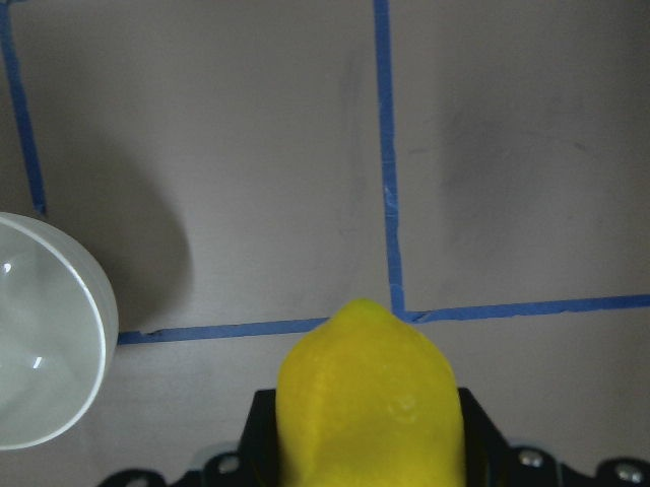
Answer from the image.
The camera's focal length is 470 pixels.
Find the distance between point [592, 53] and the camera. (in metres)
0.304 metres
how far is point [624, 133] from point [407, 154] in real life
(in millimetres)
145 millimetres
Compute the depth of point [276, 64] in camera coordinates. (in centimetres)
30.7 centimetres
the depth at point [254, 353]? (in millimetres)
351 millimetres
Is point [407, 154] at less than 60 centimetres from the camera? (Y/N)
Y
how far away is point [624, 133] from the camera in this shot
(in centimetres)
31.5 centimetres
